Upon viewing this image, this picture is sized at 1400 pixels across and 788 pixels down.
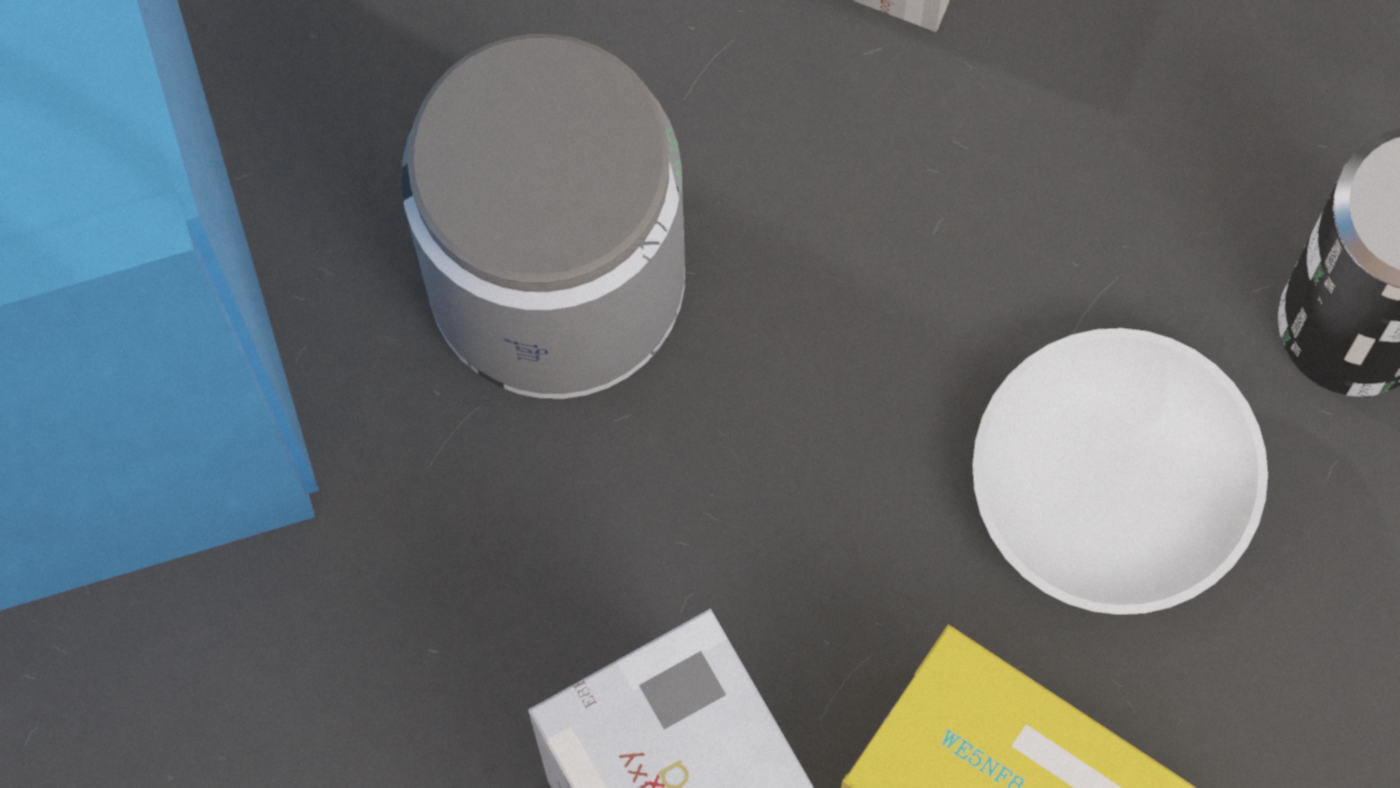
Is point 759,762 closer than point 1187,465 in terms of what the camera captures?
Yes

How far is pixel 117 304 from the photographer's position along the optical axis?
1.029 meters

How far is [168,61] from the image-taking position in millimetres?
1113

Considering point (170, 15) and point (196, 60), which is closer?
point (170, 15)

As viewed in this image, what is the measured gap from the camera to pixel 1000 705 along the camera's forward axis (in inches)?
47.31

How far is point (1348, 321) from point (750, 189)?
21.8 cm

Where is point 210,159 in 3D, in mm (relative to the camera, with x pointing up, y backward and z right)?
(74, -1214, -154)

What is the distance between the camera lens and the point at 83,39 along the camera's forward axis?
102.1 centimetres

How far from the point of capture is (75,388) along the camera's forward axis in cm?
108.8

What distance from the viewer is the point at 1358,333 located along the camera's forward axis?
1238 millimetres

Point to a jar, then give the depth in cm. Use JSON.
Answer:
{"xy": [547, 215], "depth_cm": 118.8}

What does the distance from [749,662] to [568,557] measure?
7.0cm

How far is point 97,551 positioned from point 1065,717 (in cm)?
31.9

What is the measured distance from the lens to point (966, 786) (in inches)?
47.06

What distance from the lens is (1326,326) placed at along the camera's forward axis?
1.252 meters

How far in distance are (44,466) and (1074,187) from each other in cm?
38.1

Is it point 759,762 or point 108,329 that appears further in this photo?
point 759,762

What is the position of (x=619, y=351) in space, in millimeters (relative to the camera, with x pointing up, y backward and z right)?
(14, -1271, -26)
